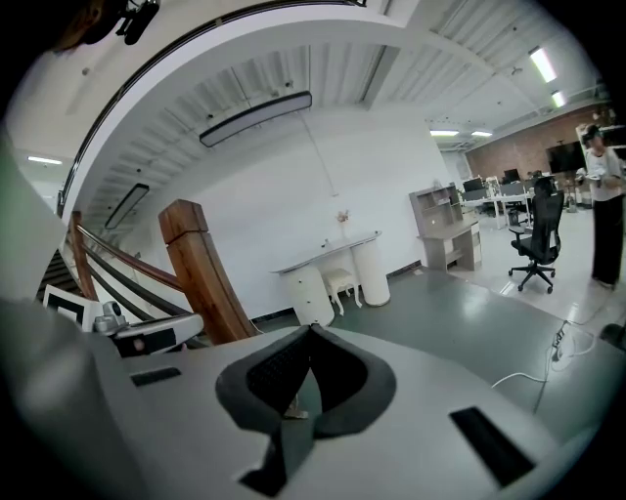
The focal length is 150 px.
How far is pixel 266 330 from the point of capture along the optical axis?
5.576ft

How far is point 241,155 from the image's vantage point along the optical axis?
164.8 centimetres

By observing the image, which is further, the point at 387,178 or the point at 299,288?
the point at 387,178

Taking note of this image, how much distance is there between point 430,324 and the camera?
2.964 ft

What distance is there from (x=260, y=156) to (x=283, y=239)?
1132 millimetres

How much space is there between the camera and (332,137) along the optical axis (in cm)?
163.0

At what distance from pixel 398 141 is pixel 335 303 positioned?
7.932 feet

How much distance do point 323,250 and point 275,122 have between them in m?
1.849

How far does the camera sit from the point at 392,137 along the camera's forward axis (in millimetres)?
1620

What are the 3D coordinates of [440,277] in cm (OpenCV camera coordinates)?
(148.5, 29.5, 138.2)

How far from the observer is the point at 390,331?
104.1cm

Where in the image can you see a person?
(606,205)

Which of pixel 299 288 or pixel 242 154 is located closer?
pixel 299 288

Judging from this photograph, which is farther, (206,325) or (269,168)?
(269,168)

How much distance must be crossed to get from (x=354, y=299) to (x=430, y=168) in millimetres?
2214

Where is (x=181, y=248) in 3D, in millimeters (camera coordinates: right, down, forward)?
(-527, -16, 484)

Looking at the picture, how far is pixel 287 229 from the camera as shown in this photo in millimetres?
1782

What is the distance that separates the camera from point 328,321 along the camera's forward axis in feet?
4.706
